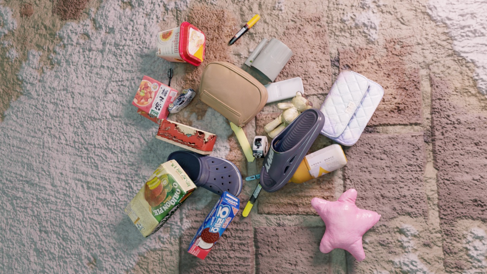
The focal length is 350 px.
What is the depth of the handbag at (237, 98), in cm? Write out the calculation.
Endpoints: (203, 71), (259, 111)
Physical size ≈ 20.7 cm
Size in pixels = √((259 − 203)² + (111 − 71)²) = 69 px
Distance from the camera = focal length × physical size ÷ size in pixels = 350 × 20.7 ÷ 69 = 105.0 cm
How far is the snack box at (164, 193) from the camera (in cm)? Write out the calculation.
Endpoints: (183, 169), (134, 224)
Physical size ≈ 21.9 cm
Size in pixels = √((183 − 134)² + (224 − 169)²) = 74 px
Distance from the camera = focal length × physical size ÷ size in pixels = 350 × 21.9 ÷ 74 = 103.6 cm
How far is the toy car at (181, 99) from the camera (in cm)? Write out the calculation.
Endpoints: (193, 89), (170, 113)
Physical size ≈ 10.4 cm
Size in pixels = √((193 − 170)² + (113 − 89)²) = 33 px
Distance from the camera = focal length × physical size ÷ size in pixels = 350 × 10.4 ÷ 33 = 110.3 cm
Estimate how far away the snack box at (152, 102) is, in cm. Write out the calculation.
Endpoints: (161, 82), (145, 117)
Physical size ≈ 12.2 cm
Size in pixels = √((161 − 145)² + (117 − 82)²) = 38 px
Distance from the camera = focal length × physical size ÷ size in pixels = 350 × 12.2 ÷ 38 = 112.4 cm
